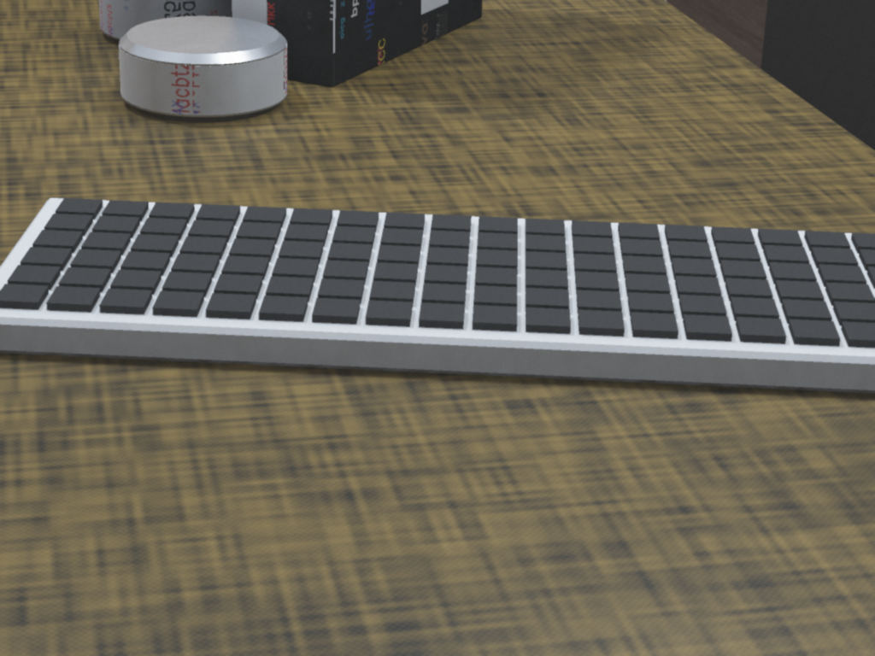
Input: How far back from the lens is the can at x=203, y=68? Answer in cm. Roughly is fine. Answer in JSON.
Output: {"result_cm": 91}
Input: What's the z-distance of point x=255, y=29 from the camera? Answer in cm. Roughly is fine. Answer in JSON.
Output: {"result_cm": 95}
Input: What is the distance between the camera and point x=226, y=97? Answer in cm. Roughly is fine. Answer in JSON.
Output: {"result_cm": 91}
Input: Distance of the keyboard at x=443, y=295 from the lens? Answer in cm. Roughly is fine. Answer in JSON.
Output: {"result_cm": 68}
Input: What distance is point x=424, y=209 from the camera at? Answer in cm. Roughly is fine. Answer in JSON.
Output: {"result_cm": 81}
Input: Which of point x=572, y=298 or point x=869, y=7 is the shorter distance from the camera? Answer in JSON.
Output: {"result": "point x=572, y=298"}
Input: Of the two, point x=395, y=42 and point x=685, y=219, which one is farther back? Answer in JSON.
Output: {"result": "point x=395, y=42"}
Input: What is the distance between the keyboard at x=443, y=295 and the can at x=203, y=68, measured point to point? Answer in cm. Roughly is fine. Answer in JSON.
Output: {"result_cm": 28}
